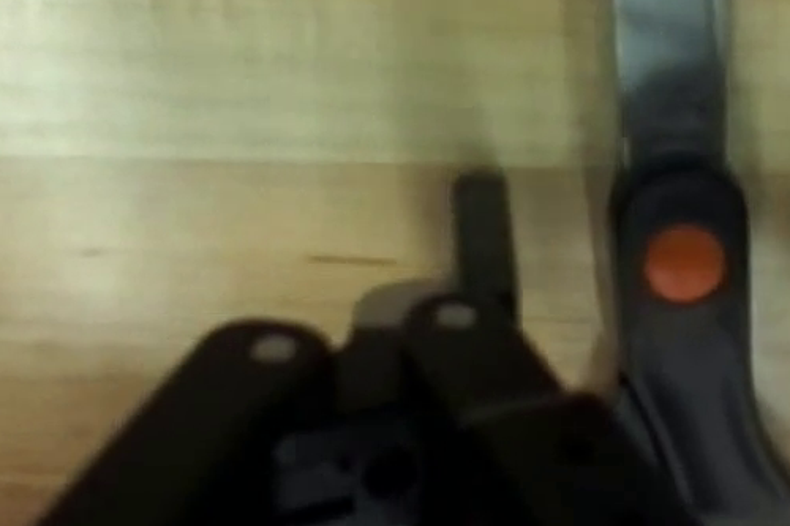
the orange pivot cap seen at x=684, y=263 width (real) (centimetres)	1.1
